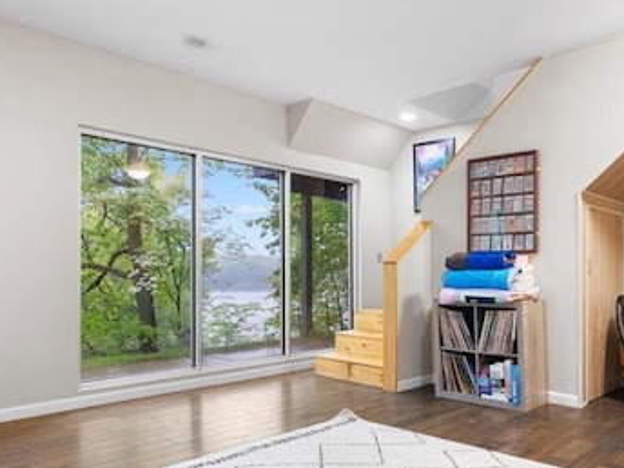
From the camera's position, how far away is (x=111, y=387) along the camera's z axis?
14.4 feet

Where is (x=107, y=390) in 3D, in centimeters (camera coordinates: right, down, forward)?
(-155, 122, 436)

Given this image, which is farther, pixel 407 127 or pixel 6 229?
pixel 407 127

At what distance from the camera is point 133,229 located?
4730mm

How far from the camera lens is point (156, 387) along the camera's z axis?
15.1ft

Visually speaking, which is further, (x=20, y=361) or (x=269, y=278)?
(x=269, y=278)

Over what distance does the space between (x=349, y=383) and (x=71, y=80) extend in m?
3.25

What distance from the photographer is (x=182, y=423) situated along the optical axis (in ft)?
12.0

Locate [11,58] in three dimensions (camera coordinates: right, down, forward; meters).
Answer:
(-2.00, -1.17, 4.07)

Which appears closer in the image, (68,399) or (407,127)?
(68,399)

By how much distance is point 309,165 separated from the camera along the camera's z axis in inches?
232

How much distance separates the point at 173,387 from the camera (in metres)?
4.69

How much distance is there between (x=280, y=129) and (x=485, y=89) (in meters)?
2.01

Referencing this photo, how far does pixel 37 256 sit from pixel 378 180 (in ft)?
12.4

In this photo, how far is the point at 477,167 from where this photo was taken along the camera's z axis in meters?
4.46

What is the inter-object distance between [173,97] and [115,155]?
69 centimetres

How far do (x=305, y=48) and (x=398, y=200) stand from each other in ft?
9.25

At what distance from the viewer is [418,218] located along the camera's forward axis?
21.0ft

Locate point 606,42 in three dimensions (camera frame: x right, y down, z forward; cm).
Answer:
(208, -134, 380)

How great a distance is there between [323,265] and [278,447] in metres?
3.21

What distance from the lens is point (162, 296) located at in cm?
482
